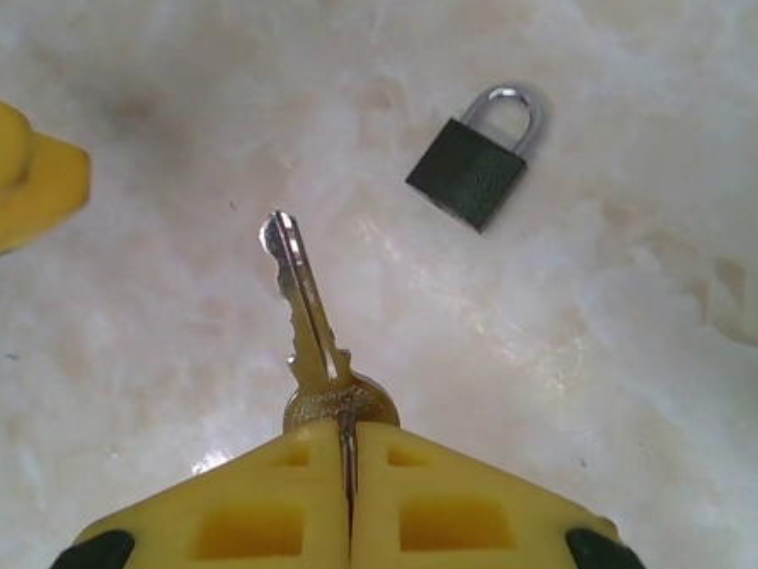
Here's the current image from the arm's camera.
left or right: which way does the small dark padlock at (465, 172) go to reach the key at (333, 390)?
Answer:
left
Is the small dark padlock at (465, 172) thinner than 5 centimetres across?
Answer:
yes
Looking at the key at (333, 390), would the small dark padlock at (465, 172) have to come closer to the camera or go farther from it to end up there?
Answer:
closer
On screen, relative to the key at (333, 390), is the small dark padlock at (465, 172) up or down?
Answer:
up
